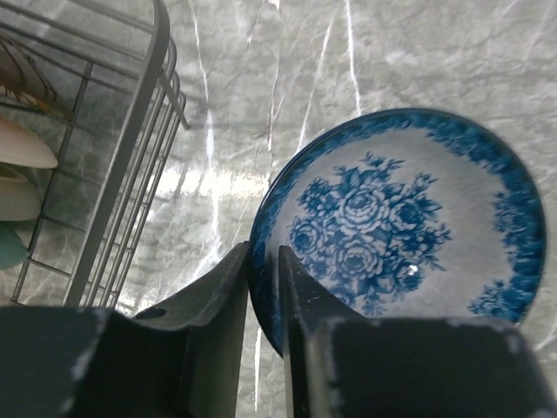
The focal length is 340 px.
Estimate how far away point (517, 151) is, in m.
0.217
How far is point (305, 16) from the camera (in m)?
0.219
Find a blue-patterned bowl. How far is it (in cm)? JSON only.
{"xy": [409, 209], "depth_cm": 15.6}
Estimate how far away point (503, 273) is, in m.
0.141
